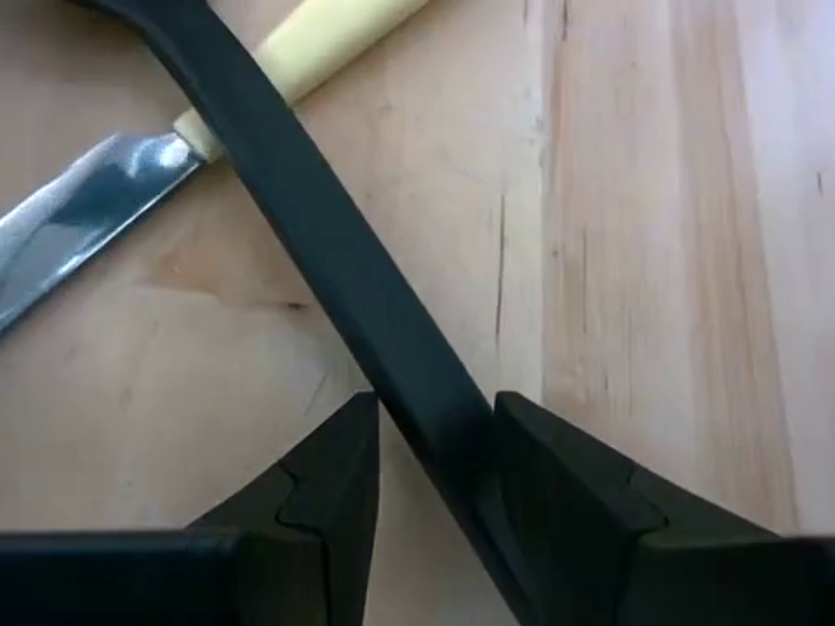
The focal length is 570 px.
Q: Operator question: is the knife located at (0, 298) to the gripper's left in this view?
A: Yes
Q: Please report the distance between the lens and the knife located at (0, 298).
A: 9.9 cm.
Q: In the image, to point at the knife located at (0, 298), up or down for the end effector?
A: Up, as the camera sees it.
